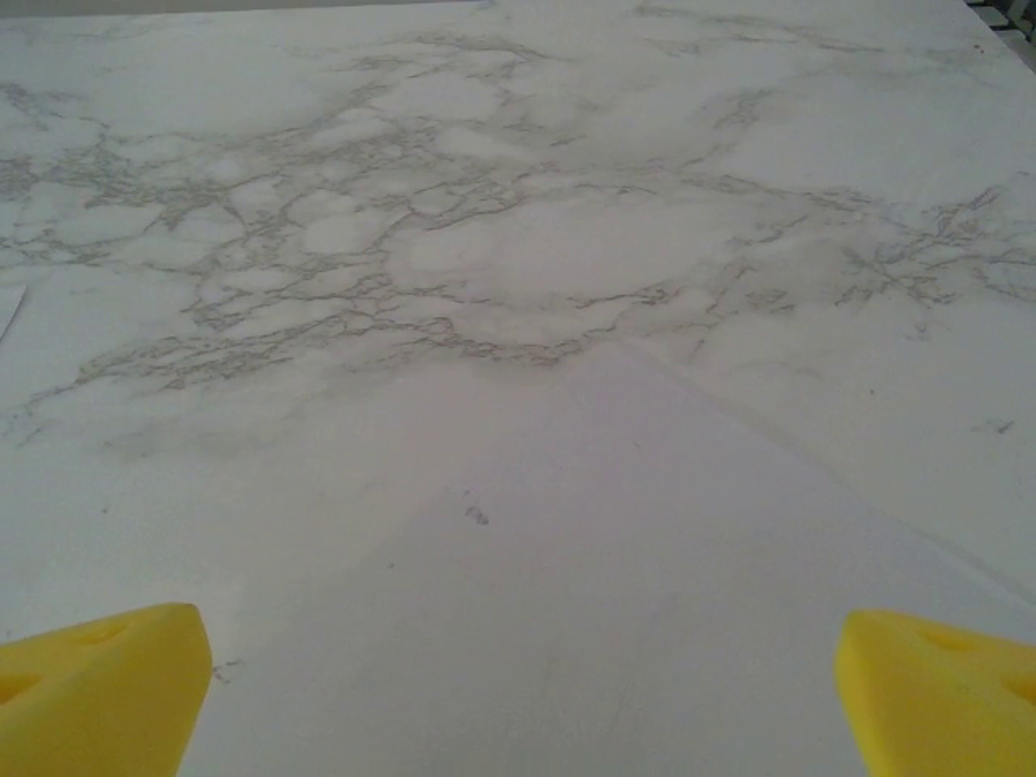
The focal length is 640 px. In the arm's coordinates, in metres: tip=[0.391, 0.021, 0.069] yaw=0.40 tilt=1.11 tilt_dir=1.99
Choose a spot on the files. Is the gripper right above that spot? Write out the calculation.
Files: at (648, 599)
Where the gripper would land: (530, 724)
Gap right in the image ≈ 0.028 m
Gap up in the image ≈ 0.027 m
Image right, in the arm's axes = (cos(yaw), sin(yaw)) = (cos(0.40), sin(0.40)) = (0.921, 0.389)
Image up, in the arm's axes = (-sin(yaw), cos(yaw)) = (-0.389, 0.921)
Move = gap right × image right + gap up × image up = 0.028 × (0.921, 0.389) + 0.027 × (-0.389, 0.921) = (0.015, 0.036) m
Goal = tip + move = (0.391, 0.021) + (0.015, 0.036) = (0.406, 0.057) m
Distance to move = √(0.015² + 0.036²) = 0.039 m
Lined up (within 0.02 m)? 0.039 ≥ 0.02, so no
